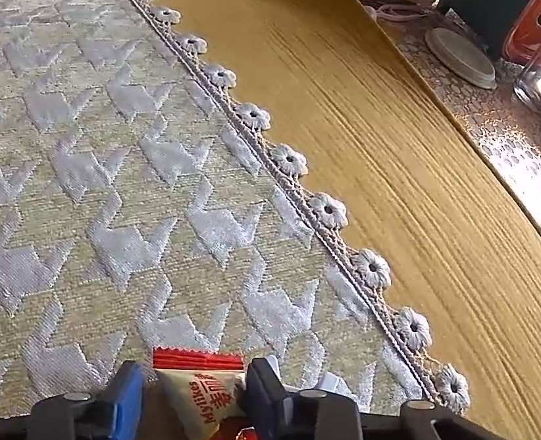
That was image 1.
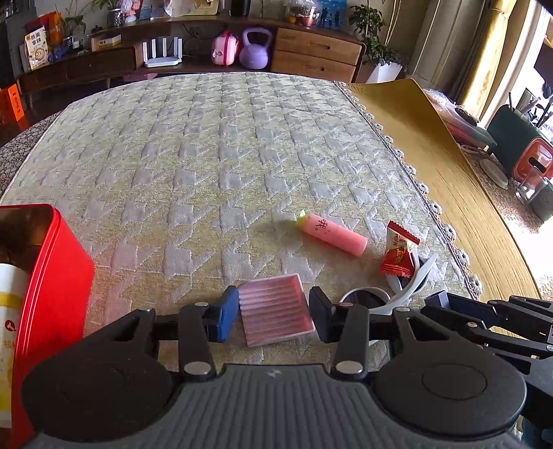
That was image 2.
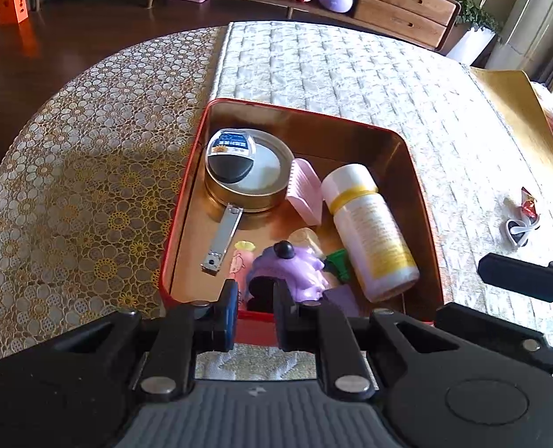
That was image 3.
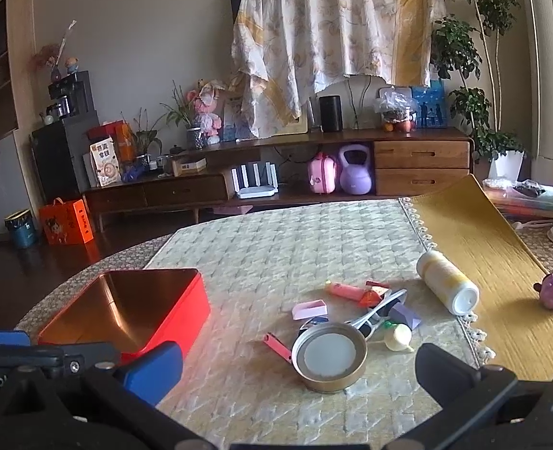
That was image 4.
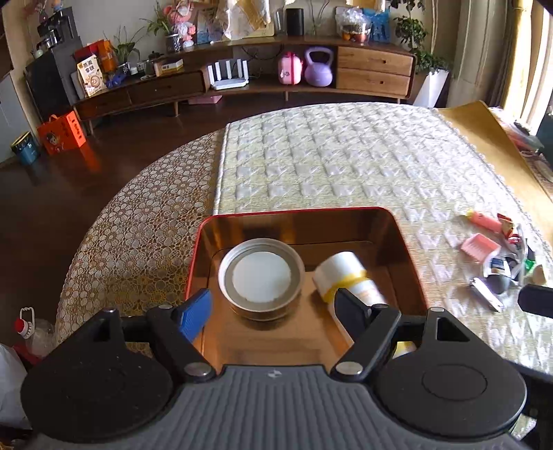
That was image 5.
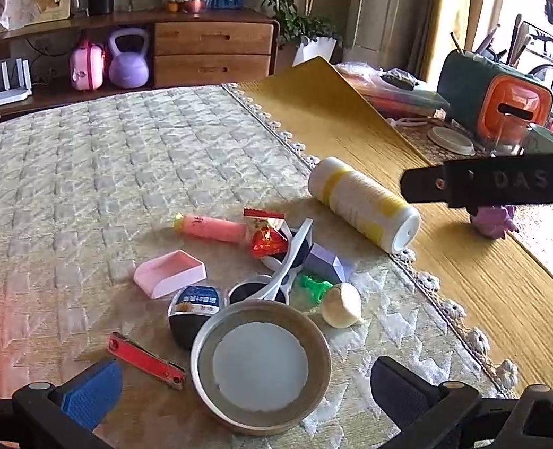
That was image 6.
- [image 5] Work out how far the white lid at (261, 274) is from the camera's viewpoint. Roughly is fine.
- 9 inches
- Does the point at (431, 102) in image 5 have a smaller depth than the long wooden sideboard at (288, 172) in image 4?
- yes
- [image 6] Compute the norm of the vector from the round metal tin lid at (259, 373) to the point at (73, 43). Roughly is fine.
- 77 inches
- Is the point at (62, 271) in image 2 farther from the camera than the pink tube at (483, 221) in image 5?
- no
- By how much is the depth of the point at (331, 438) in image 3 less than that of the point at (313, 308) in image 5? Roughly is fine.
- 7 inches
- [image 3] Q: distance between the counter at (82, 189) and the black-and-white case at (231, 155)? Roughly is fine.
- 6 inches
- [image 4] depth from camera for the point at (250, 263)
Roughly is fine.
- 24 inches
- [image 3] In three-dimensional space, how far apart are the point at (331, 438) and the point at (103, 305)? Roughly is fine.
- 9 inches
